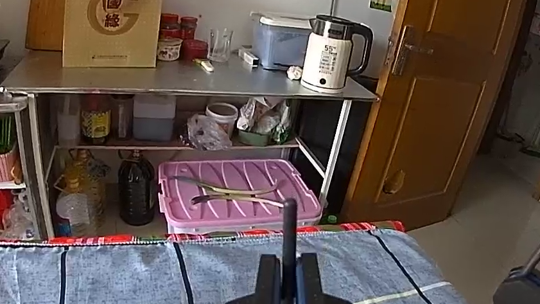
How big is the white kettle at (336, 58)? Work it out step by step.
Real size ~ 23.4 cm
Edge pixels: (331, 90), (344, 18)
Size in the image = sqrt((344 - 331)**2 + (90 - 18)**2) = 73 px
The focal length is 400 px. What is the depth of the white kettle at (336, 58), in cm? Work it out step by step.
Distance from the camera = focal length * real size / size in the image = 400 * 23.4 / 73 = 128.2 cm
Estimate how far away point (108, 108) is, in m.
1.330
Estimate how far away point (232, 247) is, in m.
0.557
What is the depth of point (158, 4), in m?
1.109
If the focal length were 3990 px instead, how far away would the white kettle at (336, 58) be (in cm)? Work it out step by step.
Distance from the camera = focal length * real size / size in the image = 3990 * 23.4 / 73 = 1279.0 cm
